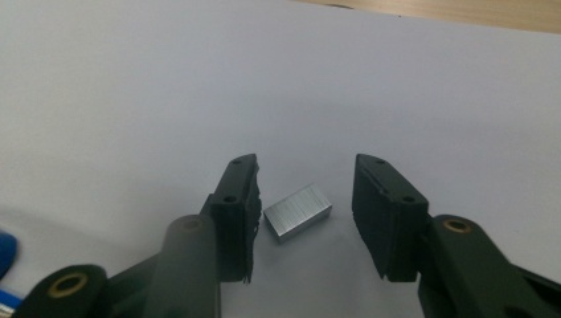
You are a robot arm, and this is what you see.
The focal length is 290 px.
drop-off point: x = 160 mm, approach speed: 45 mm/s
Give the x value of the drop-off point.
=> The drop-off point's x value is 160 mm.
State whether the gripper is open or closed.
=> It is open.
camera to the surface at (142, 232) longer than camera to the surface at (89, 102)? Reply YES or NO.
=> NO
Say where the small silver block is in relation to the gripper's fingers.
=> The small silver block is between the gripper's two black fingers, on the white surface.
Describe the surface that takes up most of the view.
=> It is a plain white, paper-like surface, with a strip of light wood visible at the top edge.
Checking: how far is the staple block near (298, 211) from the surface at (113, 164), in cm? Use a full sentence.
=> The real-world distance between the staple block near (298, 211) and the surface at (113, 164) is approximately 8.8 centimetres.
